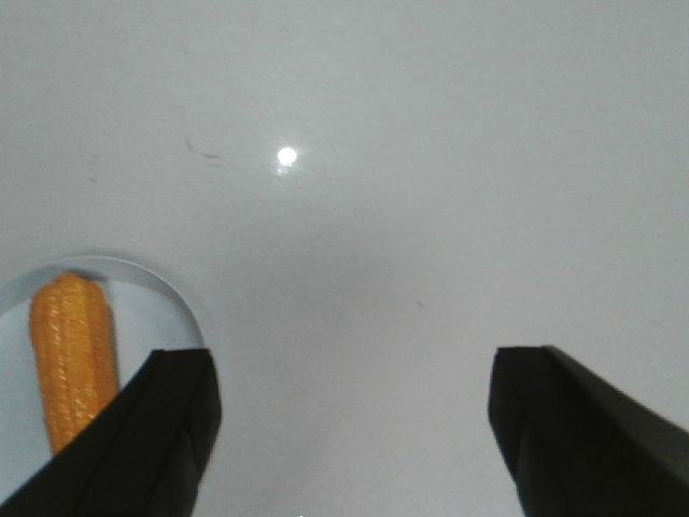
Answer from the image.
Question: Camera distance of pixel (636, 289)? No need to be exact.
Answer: ~38 cm

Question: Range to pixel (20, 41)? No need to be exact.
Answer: ~45 cm

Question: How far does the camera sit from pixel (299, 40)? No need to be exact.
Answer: ~45 cm

